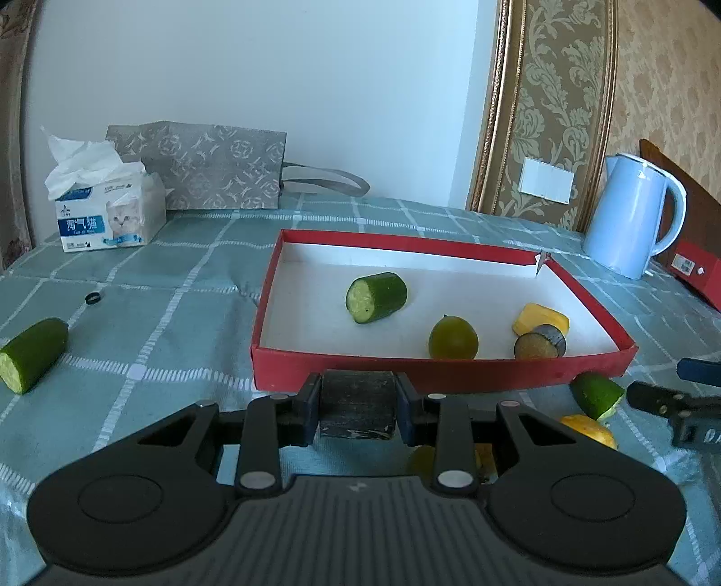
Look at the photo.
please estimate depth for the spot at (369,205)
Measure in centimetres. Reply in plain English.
From the lens, the spot at (369,205) is about 57.1 cm away.
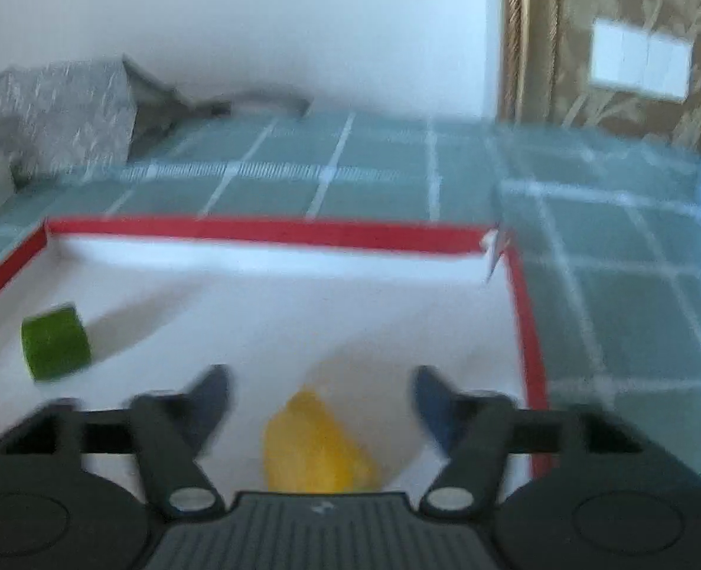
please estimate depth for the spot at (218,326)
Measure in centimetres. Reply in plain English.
From the lens, the spot at (218,326) is about 23.0 cm away.
